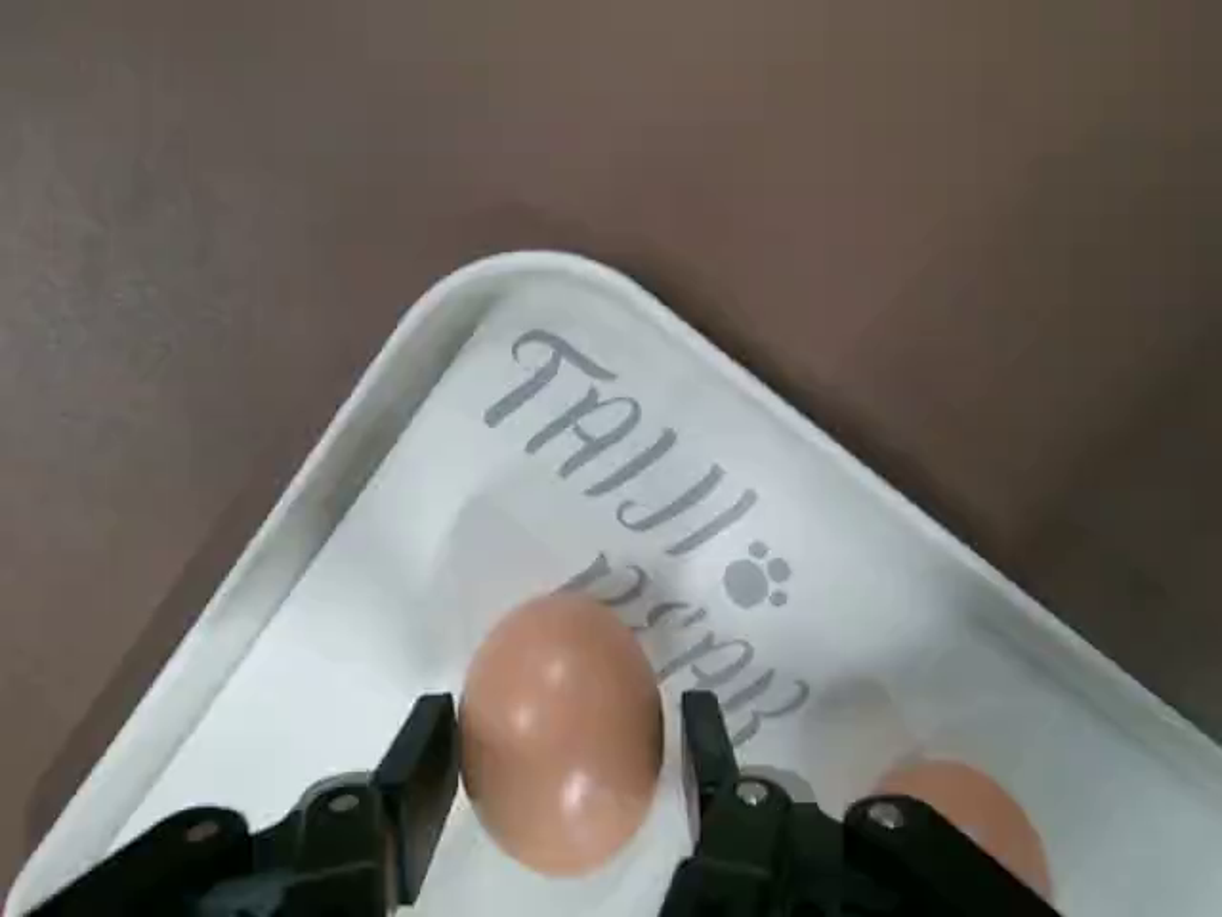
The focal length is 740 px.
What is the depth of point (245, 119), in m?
0.15
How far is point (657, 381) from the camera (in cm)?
16.1
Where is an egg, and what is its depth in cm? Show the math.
Position in the image: (562, 705)
Edges: (560, 593), (560, 875)
Size in the image = 875 − 593 = 282 px
Real size ≈ 5.4 cm
Distance = focal length × real size / size in the image = 740 × 5.4 / 282 = 14.2 cm
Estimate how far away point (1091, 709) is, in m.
0.18
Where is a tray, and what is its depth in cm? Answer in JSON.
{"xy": [778, 581], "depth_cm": 17.1}
